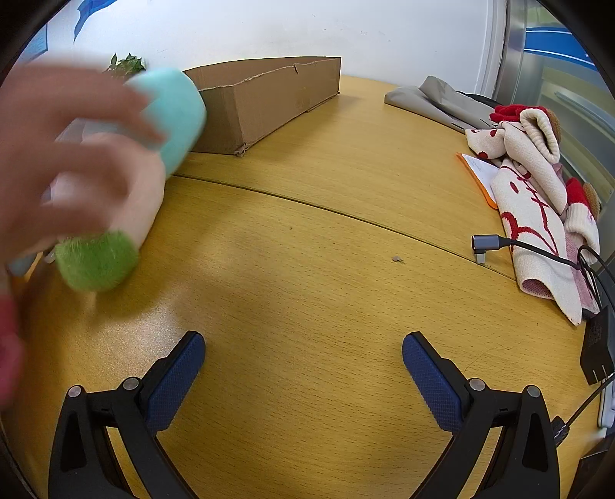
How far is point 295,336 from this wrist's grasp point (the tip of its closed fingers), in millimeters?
14

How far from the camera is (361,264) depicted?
0.144 m

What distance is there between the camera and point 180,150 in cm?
14.9

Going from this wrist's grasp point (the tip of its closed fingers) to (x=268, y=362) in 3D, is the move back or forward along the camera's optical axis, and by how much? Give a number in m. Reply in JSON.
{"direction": "back", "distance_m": 0.021}

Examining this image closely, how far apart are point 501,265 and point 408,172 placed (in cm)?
12.9

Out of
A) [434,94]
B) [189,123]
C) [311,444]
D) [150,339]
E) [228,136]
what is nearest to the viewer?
[311,444]

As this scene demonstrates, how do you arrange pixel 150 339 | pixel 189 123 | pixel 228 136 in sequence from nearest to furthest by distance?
pixel 150 339
pixel 189 123
pixel 228 136

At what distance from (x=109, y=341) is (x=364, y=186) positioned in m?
0.230

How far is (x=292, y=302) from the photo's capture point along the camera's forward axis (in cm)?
12.8

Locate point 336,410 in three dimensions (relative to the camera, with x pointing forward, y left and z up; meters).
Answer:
(0.094, -0.014, -0.068)

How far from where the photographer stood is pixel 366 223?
0.164 meters

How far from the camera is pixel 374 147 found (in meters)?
0.242

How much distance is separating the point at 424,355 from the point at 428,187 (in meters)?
0.175

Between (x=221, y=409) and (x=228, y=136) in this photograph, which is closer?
(x=221, y=409)

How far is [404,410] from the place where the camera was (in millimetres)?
92

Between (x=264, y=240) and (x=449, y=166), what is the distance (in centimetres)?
23.9

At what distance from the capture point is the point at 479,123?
30.8 cm

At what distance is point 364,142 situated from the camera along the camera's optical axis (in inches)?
9.85

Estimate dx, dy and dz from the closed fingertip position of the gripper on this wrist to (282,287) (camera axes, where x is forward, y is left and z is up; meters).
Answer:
(0.005, 0.014, 0.024)

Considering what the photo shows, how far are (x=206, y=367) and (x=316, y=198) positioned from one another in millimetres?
142

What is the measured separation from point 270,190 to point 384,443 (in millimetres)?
192

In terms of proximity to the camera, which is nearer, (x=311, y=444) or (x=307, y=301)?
(x=311, y=444)

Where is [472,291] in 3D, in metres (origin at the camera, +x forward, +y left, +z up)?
(0.130, -0.114, -0.018)

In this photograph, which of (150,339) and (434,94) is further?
(434,94)

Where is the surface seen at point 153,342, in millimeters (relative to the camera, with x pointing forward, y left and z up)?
(111, 87, -45)

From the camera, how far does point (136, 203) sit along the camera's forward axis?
0.413 feet

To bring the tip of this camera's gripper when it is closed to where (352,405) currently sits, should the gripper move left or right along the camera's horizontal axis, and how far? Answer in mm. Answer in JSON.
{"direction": "right", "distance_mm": 21}
